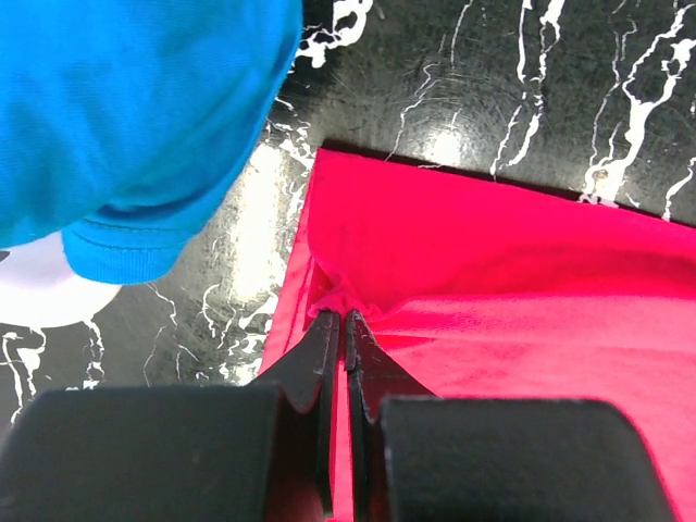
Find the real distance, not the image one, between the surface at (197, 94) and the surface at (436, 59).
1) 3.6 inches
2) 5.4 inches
2)
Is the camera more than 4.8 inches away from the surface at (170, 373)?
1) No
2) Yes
2)
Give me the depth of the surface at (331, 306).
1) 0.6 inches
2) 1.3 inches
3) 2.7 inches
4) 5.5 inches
4)
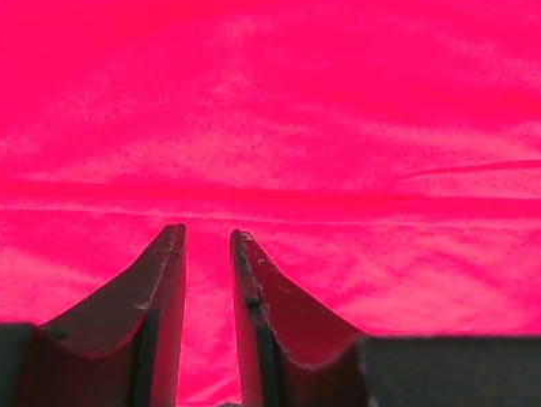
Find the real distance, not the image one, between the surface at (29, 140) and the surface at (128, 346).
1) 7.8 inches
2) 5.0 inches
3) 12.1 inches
1)
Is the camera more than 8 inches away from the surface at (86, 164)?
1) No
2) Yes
2)
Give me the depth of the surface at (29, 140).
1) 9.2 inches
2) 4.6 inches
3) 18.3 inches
1)
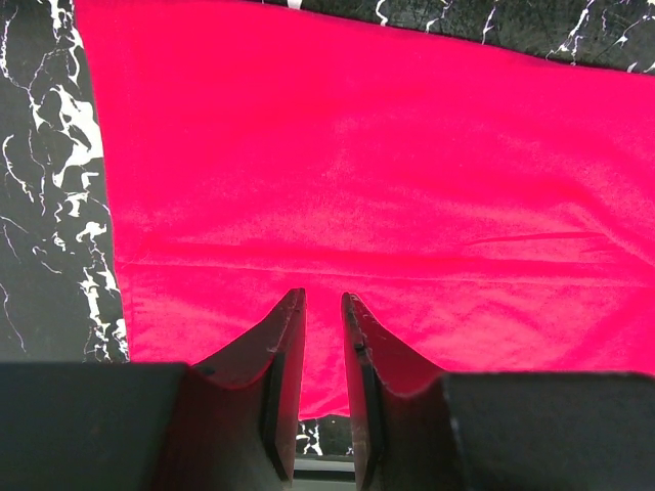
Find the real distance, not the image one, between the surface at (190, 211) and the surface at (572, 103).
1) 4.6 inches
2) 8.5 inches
2)
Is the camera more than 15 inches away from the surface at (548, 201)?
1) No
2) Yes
1)
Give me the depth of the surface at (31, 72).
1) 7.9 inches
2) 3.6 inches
1)
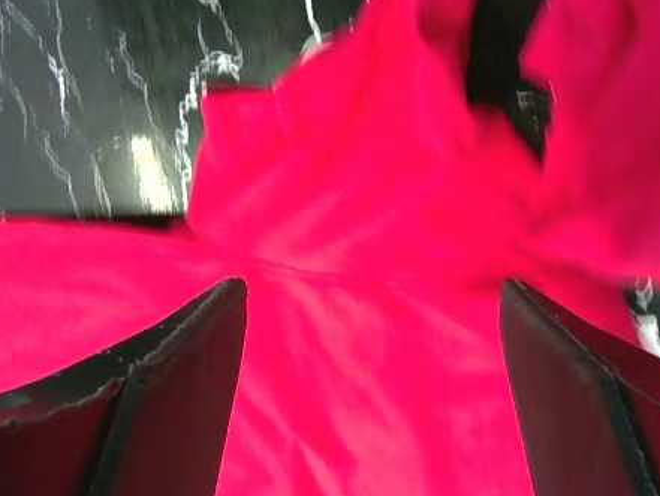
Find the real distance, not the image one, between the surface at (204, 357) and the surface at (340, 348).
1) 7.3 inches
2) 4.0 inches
1)
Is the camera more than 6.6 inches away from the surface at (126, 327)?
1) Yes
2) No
1)
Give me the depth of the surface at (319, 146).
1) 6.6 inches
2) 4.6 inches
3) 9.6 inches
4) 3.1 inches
3)
